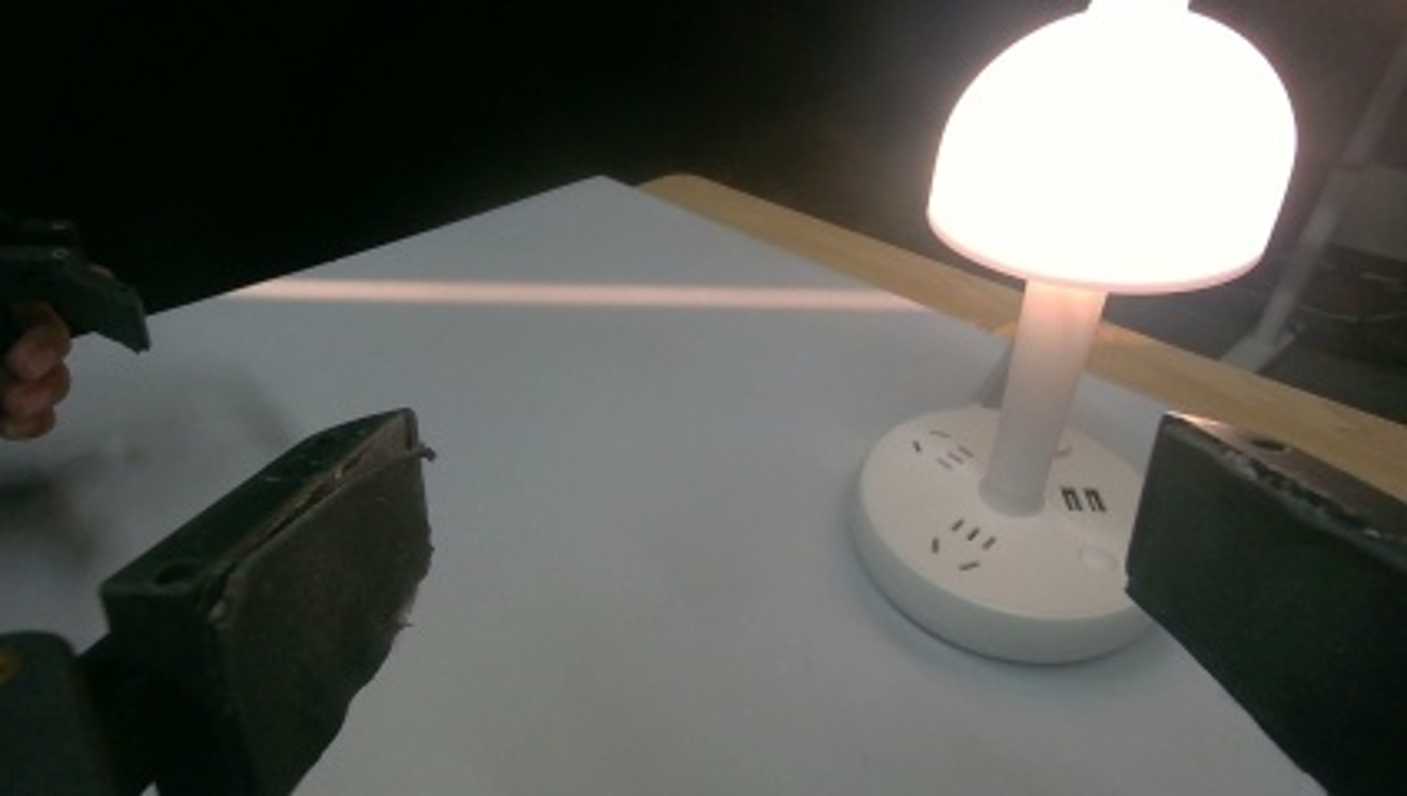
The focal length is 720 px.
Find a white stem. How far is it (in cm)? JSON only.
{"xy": [1063, 310], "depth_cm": 22.0}
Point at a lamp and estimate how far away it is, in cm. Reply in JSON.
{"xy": [1110, 174], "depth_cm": 17.4}
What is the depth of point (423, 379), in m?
0.41
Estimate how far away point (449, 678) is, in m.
0.26
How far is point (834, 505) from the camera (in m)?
0.32
